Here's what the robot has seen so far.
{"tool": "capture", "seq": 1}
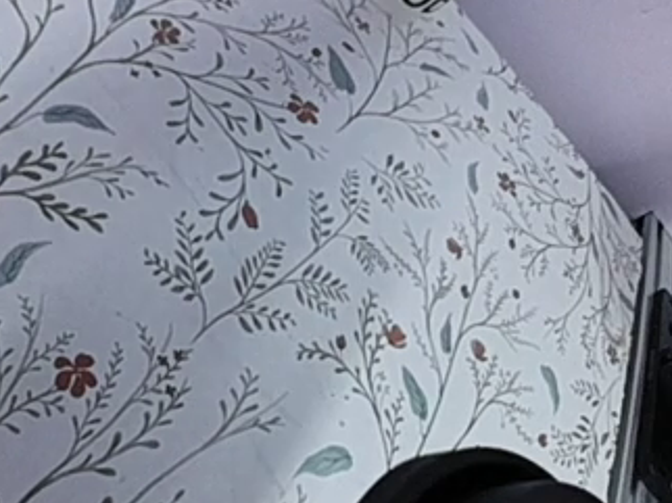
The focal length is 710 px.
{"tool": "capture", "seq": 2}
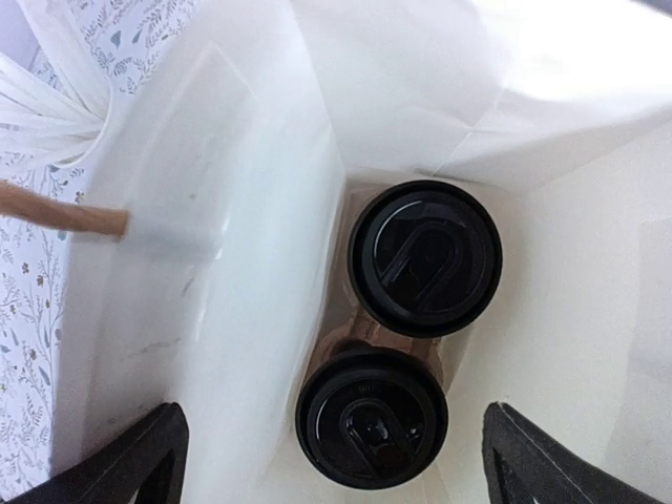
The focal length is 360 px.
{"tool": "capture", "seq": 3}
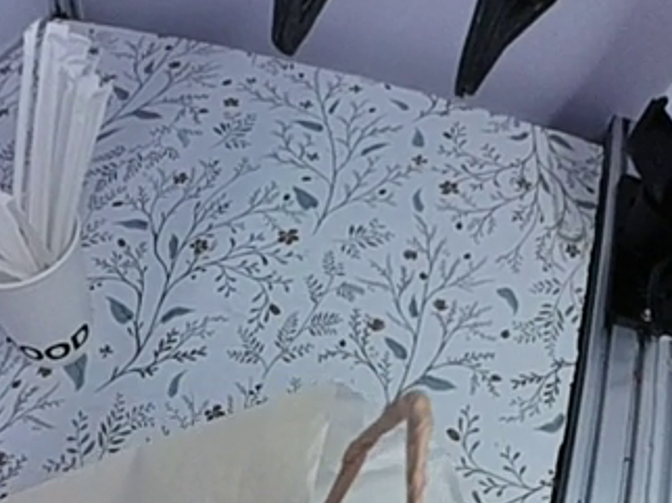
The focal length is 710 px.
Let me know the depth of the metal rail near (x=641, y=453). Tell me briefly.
47.3 cm from the camera.

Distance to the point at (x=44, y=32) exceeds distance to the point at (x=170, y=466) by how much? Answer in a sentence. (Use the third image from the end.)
It's 4.7 cm deeper.

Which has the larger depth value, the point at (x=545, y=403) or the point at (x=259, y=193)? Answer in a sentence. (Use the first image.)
The point at (x=545, y=403) is deeper.

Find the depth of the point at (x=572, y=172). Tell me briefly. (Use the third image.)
Looks like 69.2 cm.

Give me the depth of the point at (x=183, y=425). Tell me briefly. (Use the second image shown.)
Roughly 9.3 cm.

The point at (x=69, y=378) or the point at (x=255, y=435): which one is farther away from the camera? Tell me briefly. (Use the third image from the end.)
Probably the point at (x=255, y=435).

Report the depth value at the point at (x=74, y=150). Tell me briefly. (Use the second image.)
Somewhere near 24.3 cm.

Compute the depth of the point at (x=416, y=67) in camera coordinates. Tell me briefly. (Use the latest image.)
80.6 cm, roughly.

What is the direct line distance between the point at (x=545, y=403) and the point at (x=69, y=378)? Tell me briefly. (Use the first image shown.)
~24.6 cm

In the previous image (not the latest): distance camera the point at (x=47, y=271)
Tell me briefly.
35.2 cm, roughly.

